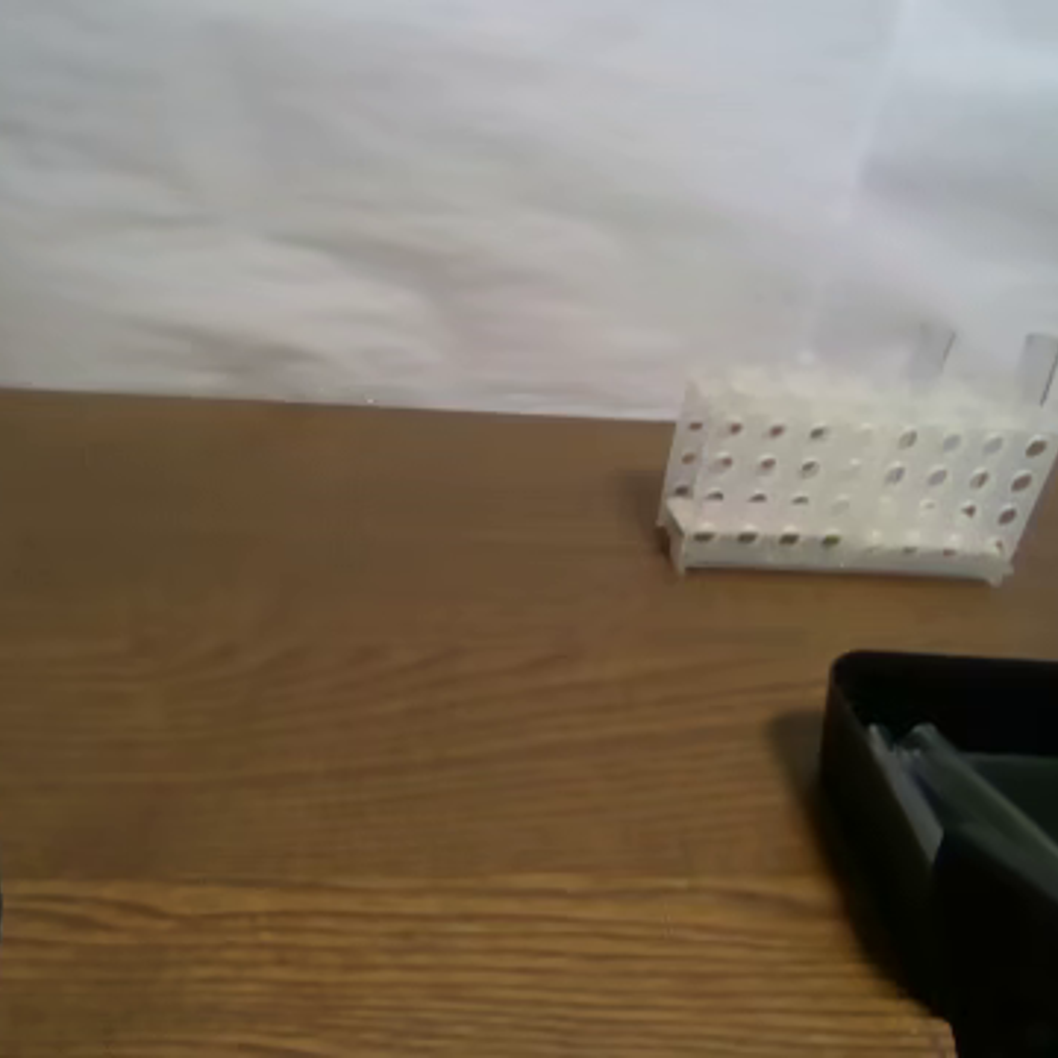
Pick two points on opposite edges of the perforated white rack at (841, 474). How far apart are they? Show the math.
Physical size ≈ 18.5 cm
Edge pixels: (671, 458), (1053, 458)
Size in the image = 1053 - 671 = 382 px
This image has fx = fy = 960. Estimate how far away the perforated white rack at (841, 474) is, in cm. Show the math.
Distance = focal length × physical size / size in the image = 960 × 18.5 / 382 = 46.5 cm
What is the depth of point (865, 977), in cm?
29.0
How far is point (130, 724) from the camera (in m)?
0.36
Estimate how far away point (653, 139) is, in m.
0.56
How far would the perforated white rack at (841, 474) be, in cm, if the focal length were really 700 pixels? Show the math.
Distance = focal length × physical size / size in the image = 700 × 18.5 / 382 = 33.9 cm
